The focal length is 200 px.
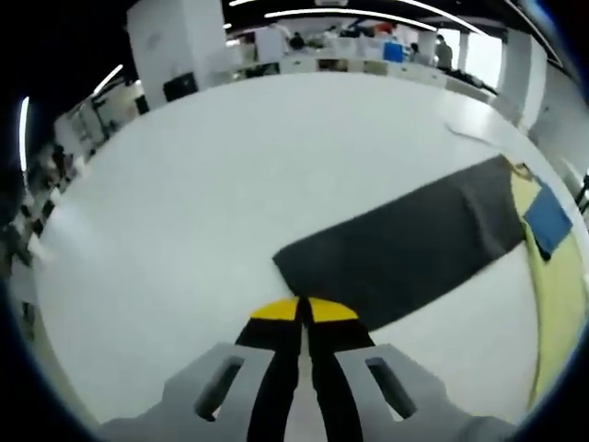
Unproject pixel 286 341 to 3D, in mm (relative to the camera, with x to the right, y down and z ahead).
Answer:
(-6, 51, 69)

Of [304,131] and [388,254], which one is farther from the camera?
[304,131]

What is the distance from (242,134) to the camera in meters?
0.307

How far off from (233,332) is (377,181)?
19.8cm

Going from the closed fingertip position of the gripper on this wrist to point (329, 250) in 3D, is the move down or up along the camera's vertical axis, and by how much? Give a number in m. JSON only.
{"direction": "up", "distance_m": 0.024}

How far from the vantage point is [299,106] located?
37.8 cm

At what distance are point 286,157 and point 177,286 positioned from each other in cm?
19.4

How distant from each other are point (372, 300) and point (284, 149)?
216mm

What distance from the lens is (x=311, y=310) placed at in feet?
0.315

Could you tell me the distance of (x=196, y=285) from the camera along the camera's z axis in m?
0.140

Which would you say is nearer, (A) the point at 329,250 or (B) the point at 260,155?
(A) the point at 329,250

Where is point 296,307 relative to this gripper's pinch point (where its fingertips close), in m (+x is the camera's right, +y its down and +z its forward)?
(0.000, 0.000, -0.023)

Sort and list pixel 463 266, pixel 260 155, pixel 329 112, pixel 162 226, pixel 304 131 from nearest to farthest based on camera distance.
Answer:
pixel 463 266, pixel 162 226, pixel 260 155, pixel 304 131, pixel 329 112

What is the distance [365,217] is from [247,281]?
0.114 meters

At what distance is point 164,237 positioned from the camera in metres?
0.177

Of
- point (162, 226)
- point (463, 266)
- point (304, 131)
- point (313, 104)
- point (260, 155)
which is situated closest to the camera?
point (463, 266)

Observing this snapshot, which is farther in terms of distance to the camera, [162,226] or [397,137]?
[397,137]

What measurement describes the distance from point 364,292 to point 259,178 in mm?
166

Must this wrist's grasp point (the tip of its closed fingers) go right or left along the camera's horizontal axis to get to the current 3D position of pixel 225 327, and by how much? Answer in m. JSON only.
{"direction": "left", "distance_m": 0.052}

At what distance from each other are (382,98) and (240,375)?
550 mm

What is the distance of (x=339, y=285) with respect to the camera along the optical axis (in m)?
0.129

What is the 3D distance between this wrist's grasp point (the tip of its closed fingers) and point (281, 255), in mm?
35

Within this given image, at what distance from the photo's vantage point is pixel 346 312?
90mm

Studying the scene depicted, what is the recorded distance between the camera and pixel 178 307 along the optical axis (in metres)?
0.127

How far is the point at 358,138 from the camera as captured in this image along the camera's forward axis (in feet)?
0.871

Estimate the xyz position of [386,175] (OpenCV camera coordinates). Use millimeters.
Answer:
(98, -48, 208)

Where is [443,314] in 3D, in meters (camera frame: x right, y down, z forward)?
(0.106, 0.074, 0.105)
